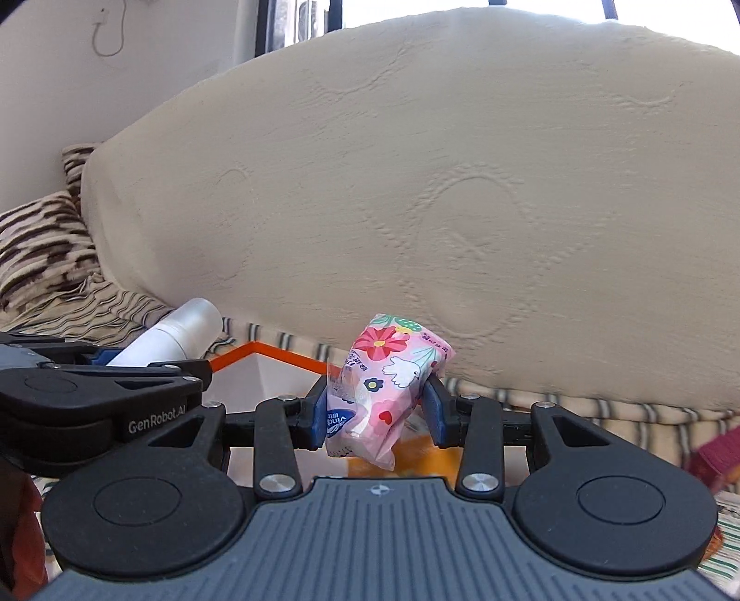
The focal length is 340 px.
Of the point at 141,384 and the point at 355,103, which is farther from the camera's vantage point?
the point at 355,103

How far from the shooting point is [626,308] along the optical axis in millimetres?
281

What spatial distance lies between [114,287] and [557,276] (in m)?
1.029

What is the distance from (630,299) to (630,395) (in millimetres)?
107

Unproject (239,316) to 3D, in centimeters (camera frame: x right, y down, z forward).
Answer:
(-22.4, 3.0, 52.2)

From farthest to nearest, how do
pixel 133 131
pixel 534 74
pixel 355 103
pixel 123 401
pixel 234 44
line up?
pixel 234 44 > pixel 133 131 > pixel 355 103 > pixel 534 74 > pixel 123 401

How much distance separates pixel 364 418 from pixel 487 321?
0.893 feet

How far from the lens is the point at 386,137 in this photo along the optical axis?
1.266 feet

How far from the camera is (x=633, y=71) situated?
0.241m

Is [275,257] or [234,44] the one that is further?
[234,44]

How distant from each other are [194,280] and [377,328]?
0.540 m

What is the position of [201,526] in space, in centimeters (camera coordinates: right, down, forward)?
(-2.8, 3.6, 4.0)

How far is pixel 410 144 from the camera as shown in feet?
1.229

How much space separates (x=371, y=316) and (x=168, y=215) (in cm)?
49.6

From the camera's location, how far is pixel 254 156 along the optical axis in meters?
0.474

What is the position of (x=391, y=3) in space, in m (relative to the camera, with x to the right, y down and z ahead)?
(0.038, -0.915, 0.781)

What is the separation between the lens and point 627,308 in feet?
0.921

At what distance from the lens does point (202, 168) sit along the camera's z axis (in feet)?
1.755

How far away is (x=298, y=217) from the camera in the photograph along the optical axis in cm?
44.6

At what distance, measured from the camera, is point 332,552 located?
0.132 ft

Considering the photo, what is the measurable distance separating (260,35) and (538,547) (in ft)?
4.694

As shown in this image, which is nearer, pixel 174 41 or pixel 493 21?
pixel 493 21

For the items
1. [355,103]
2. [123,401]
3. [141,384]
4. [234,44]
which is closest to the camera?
[123,401]
